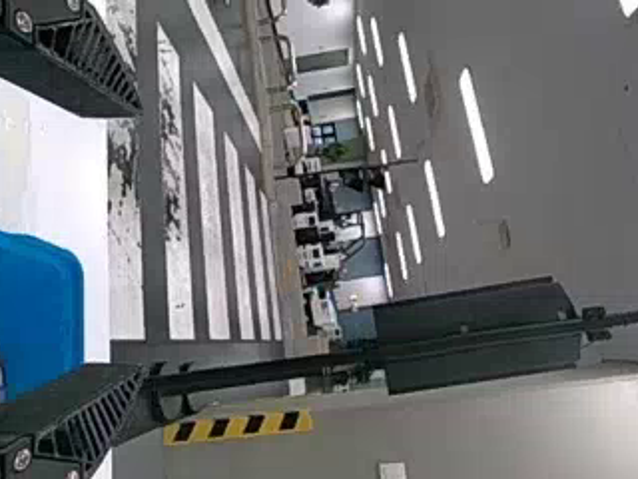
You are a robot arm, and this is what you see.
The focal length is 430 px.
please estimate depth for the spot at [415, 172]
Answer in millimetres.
~7392 millimetres

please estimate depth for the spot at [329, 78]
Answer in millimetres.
~7770 millimetres

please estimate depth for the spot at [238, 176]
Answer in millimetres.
~5062 millimetres

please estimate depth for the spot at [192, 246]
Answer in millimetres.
~3160 millimetres

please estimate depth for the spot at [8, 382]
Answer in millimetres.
~367 millimetres

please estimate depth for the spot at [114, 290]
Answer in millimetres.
~2000 millimetres

